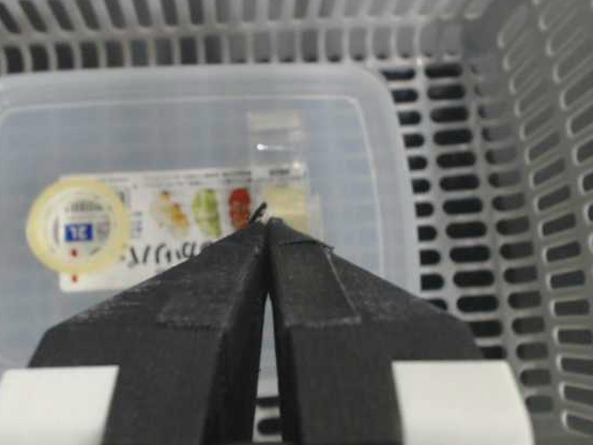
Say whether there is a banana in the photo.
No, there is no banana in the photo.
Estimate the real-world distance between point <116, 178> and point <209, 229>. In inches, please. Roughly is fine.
Approximately 2 inches
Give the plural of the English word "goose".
Geese
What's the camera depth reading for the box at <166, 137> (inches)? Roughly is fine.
Approximately 13 inches
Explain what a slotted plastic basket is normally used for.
It is normally used for holding or carrying items.
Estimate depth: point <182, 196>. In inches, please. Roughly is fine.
Approximately 12 inches
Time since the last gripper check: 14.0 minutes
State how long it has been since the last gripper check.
It has been 14.0 minutes since the last gripper check.
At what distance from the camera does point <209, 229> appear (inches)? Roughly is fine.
Approximately 12 inches
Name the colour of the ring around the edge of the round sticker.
Pale yellow
